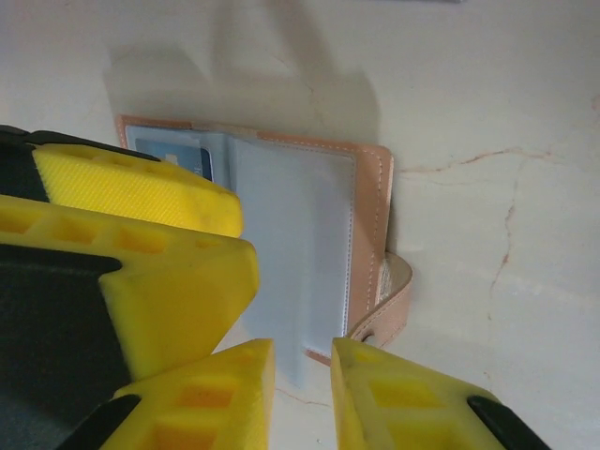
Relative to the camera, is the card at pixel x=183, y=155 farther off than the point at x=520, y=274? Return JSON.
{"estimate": true}
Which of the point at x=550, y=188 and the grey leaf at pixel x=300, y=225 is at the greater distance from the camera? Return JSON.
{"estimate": "grey leaf at pixel x=300, y=225"}
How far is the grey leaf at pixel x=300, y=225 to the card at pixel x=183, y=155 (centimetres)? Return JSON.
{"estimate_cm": 6.4}
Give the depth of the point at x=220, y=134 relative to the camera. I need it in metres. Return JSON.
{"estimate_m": 0.159}
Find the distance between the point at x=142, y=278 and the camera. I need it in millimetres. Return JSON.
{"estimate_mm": 65}
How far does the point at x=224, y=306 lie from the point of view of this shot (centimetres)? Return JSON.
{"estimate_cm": 8.5}
